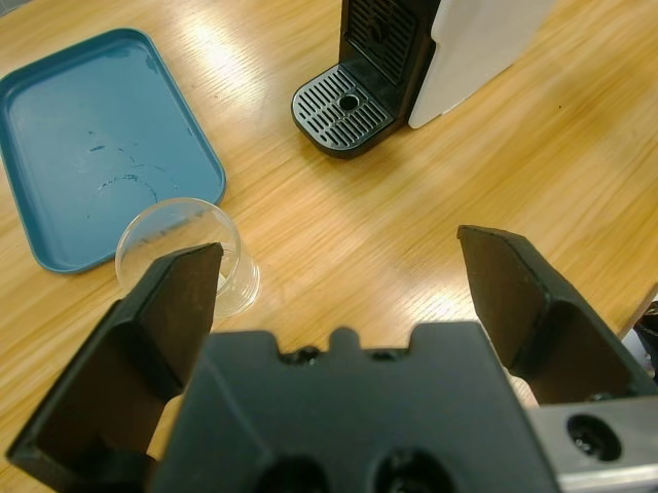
For the log: distance between point (296, 179) and point (264, 145)?
[a] 5 cm
[b] 3 cm
[a]
What is the distance between the camera and point (145, 169)?
[a] 29 cm
[b] 16 cm
[c] 6 cm
[d] 10 cm
[a]
How far does point (344, 278) lie from the point of view of this shot?
[a] 42 cm
[b] 18 cm
[c] 27 cm
[d] 65 cm
[c]
Which of point (286, 340) and point (296, 179) is at the front, depth-wise?
[a] point (286, 340)
[b] point (296, 179)
[a]
